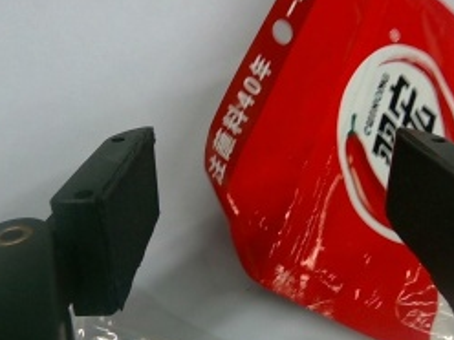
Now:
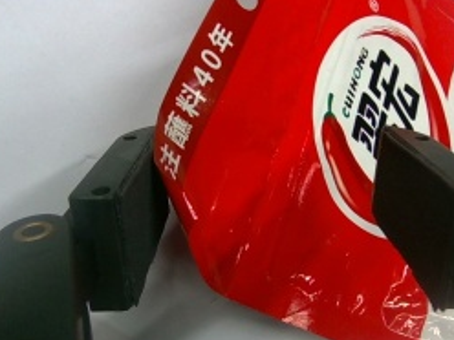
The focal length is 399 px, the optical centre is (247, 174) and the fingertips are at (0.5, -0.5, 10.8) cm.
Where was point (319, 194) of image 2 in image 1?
[341, 201]
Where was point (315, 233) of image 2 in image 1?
[338, 235]
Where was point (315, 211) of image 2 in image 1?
[337, 216]
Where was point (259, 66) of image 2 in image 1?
[292, 91]
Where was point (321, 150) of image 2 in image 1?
[344, 163]
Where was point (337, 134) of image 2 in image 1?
[359, 149]
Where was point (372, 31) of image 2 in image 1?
[393, 59]
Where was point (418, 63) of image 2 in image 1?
[435, 86]
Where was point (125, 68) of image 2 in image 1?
[178, 90]
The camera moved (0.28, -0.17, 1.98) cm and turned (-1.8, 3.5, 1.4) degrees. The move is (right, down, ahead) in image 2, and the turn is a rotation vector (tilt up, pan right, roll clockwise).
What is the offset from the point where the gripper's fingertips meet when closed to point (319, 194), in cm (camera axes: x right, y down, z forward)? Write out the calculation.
Same point in image 1: (341, 201)
Lens distortion: small
Corrected for the turn = (341, 201) rotated by (1.8, -3.5, -1.4) degrees = (316, 186)
Disparity in y = 186 - 194 = -8 px, too small to triangulate
Estimated depth ≈ 11.9 cm
Right of the camera = (x - centre x) × depth / focal length = (319 - 247) × 11.9 / 399 = 2.1 cm
Down from the camera = (y - centre y) × depth / focal length = (194 - 174) × 11.9 / 399 = 0.6 cm
From the fingertips = (right, down, depth) - fingertips = (2.1, 0.6, 11.9) - (0.5, -0.5, 10.8) = (1.6, 1.1, 1.1) cm
Is that point where the fingertips would close? maybe
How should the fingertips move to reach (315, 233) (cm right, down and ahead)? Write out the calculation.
Same point in image 1: (338, 235)
Lens distortion: small
Corrected for the turn = (338, 235) rotated by (1.8, -3.5, -1.4) degrees = (314, 220)
Disparity in y = 220 - 233 = -13 px
Pixels from centre = 220 - 174 = 46 px
Depth = (focal length × move down - pixels from centre × move ahead) / disparity = (399 × (-0.17) - 46 × 1.98) / (-13) = (-67.83 - 91.08) / (-13) = -158.91 / (-13) = 12.2 cm
Right of the camera = (x - centre x) × depth / focal length = (315 - 247) × 12.2 / 399 = 2.1 cm
Down from the camera = (y - centre y) × depth / focal length = (233 - 174) × 12.2 / 399 = 1.8 cm
From the fingertips = (right, down, depth) - fingertips = (2.1, 1.8, 12.2) - (0.5, -0.5, 10.8) = (1.6, 2.3, 1.4) cm
Is that point where the fingertips would close? no
